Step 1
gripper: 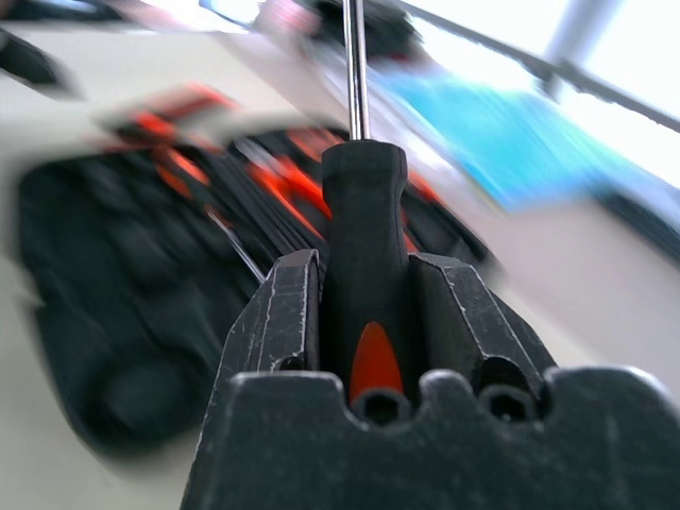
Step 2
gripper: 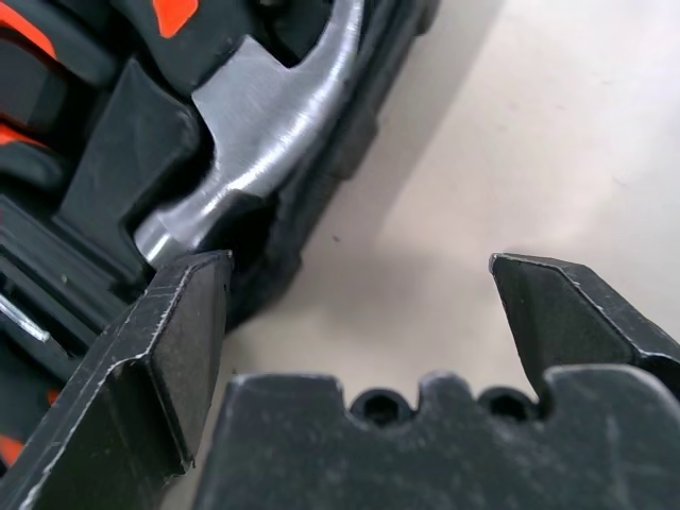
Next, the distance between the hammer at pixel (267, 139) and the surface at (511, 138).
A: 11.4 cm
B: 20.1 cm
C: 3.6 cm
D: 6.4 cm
D
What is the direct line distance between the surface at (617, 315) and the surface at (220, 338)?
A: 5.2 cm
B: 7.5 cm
B
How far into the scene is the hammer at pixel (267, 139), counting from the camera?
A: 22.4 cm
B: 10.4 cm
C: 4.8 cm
B
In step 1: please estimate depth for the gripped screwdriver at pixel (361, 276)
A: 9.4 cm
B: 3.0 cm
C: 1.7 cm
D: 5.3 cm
A
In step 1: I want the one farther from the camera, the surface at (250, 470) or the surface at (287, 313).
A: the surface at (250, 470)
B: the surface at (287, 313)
B
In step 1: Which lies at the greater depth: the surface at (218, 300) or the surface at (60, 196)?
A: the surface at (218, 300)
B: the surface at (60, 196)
B
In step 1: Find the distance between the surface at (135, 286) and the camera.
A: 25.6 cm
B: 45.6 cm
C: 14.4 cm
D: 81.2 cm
A
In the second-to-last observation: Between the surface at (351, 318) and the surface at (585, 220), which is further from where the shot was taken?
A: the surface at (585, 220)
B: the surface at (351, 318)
A
